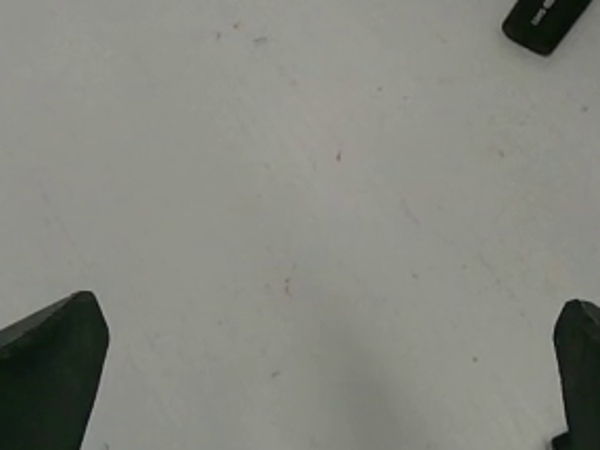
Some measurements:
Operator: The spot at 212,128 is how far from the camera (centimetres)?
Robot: 34.3 cm
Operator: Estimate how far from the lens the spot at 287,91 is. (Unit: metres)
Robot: 0.344 m
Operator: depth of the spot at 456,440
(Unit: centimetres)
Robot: 27.8 cm
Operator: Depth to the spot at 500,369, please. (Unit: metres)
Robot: 0.285 m
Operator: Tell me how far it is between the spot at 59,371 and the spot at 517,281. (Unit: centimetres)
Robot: 20.2 cm
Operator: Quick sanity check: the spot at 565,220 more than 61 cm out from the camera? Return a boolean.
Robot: false
